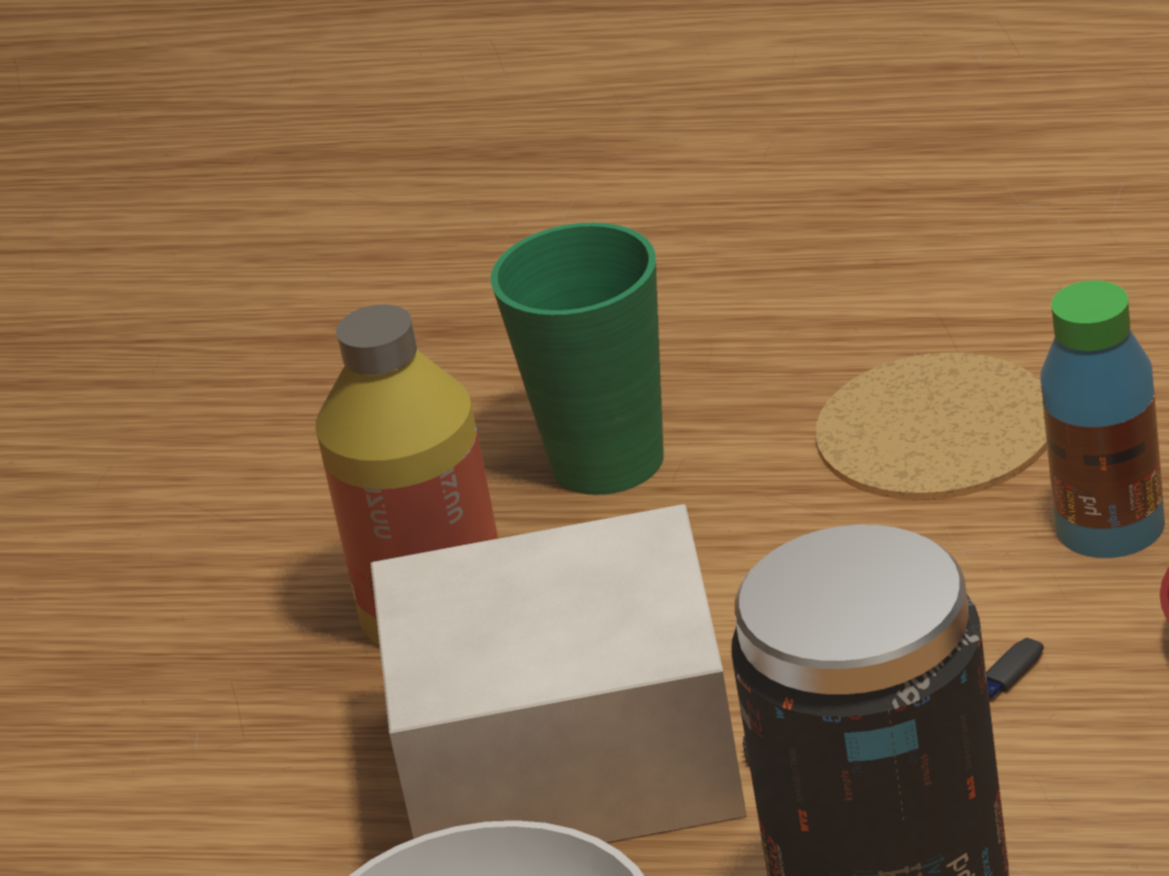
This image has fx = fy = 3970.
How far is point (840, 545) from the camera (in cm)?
139.5
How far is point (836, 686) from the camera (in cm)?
134.7
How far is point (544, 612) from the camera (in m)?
1.502
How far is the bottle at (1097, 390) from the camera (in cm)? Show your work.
Real span ≈ 11.5 cm
Opposite edges: (1088, 280), (1112, 557)
Apparent span = √((1112 − 1088)² + (557 − 280)²) = 278 px
Distance = focal length × real span / apparent span = 3970 × 11.5 / 278 = 164.2 cm
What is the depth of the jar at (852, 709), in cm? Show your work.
Real span ≈ 8.6 cm
Opposite edges: (743, 722), (988, 693)
Apparent span = √((988 − 743)² + (722 − 693)²) = 247 px
Distance = focal length × real span / apparent span = 3970 × 8.6 / 247 = 138.2 cm
